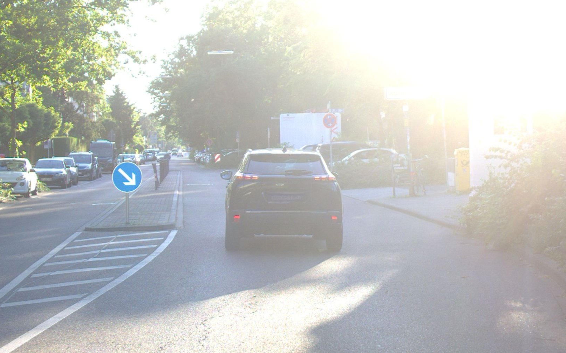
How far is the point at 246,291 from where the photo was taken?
13045mm

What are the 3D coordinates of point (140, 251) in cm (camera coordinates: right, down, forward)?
(-213, 111, 1782)

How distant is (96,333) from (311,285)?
401 cm

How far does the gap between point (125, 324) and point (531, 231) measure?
9.20m

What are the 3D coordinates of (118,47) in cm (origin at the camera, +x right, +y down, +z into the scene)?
(-525, -410, 3821)

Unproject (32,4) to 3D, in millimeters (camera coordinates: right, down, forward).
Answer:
(-7752, -5309, 36951)

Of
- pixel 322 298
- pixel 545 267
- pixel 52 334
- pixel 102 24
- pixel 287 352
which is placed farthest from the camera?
pixel 102 24

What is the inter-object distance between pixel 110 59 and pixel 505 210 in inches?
975

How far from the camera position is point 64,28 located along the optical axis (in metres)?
39.1

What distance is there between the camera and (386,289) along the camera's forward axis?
13.1 metres

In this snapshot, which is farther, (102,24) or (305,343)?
(102,24)

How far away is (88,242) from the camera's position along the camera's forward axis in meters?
19.4

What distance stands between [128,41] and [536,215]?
2284cm

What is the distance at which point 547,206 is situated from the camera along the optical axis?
1807 cm

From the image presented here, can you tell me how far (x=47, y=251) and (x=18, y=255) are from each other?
1.47 ft

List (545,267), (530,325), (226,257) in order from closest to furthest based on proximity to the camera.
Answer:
1. (530,325)
2. (545,267)
3. (226,257)

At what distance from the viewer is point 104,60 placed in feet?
135

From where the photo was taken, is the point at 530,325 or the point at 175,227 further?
the point at 175,227

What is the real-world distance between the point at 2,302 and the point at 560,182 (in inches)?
316

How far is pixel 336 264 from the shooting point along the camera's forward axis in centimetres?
1614

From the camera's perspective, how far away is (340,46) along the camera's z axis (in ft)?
201

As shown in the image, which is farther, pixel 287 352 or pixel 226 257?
pixel 226 257

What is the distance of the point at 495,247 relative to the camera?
18.9 meters
